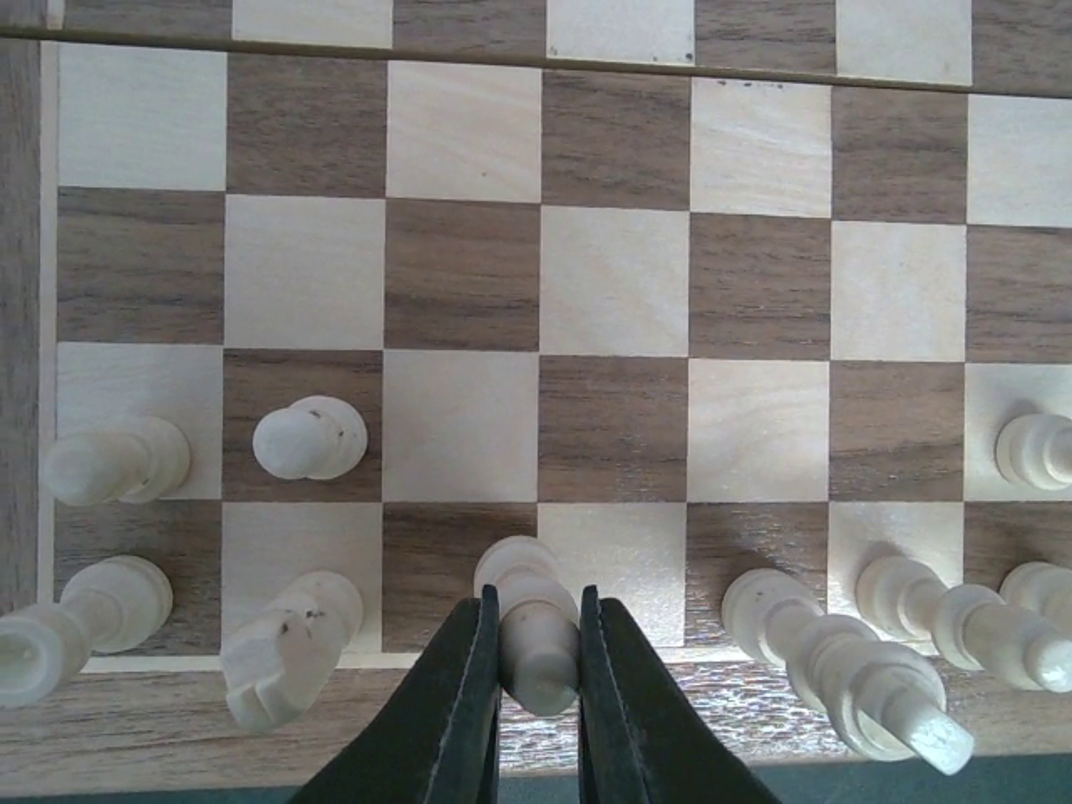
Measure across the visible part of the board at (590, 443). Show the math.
Actual size ≈ 19.3 cm
Endpoints: (40, 416), (992, 464)
Size in pixels = √((992 − 40)² + (464 − 416)²) = 953 px
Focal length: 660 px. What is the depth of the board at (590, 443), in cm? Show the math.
Depth = focal length × actual size ÷ size in pixels = 660 × 19.3 ÷ 953 = 13.4 cm
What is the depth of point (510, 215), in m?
0.13
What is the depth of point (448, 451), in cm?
13.0
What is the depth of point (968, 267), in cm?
13.9
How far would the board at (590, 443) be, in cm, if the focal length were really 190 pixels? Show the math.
Depth = focal length × actual size ÷ size in pixels = 190 × 19.3 ÷ 953 = 3.8 cm
